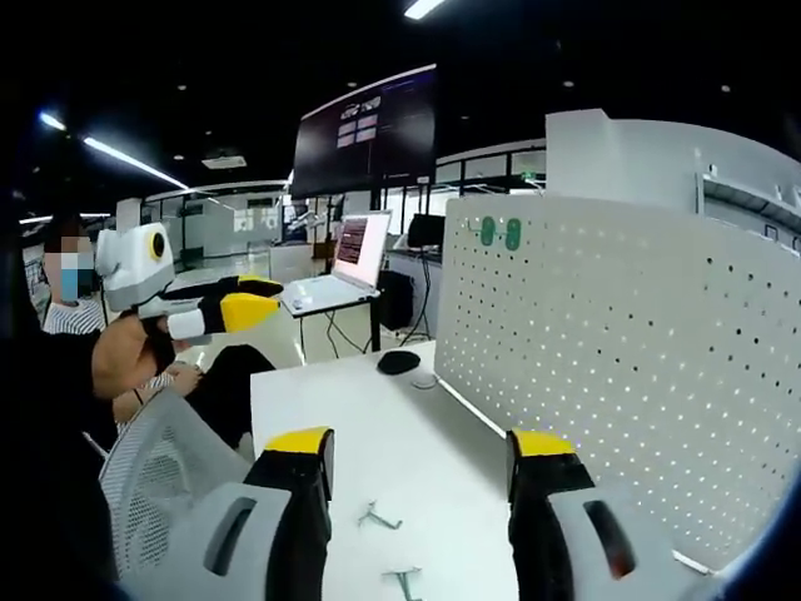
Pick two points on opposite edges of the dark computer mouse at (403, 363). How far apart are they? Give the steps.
Real size: about 9.2 cm
Opposite edges: (378, 363), (418, 363)
Size in pixels = 418 - 378 = 40 px
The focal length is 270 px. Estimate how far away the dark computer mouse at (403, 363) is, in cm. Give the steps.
Distance = focal length * real size / size in pixels = 270 * 9.2 / 40 = 62.1 cm
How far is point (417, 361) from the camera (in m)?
0.61
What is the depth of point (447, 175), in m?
4.51
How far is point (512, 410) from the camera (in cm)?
36.7
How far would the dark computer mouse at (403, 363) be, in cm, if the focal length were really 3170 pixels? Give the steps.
Distance = focal length * real size / size in pixels = 3170 * 9.2 / 40 = 729.1 cm
